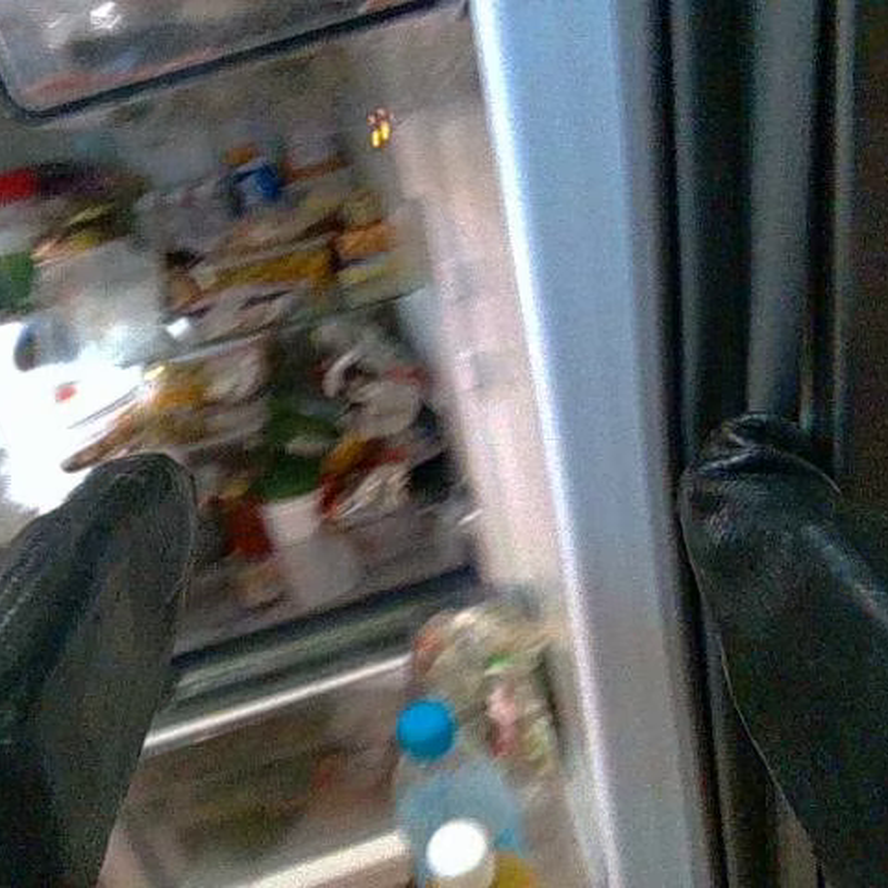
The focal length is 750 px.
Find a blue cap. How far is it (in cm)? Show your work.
Position in the image: (426, 729)
Edges: (426, 700), (426, 759)
Size in pixels = 759 - 700 = 59 px
Real size ≈ 3.0 cm
Distance = focal length · real size / size in pixels = 750 · 3.0 / 59 = 38.1 cm
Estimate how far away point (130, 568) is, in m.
0.076
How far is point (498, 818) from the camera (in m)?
0.407
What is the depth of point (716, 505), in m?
0.090
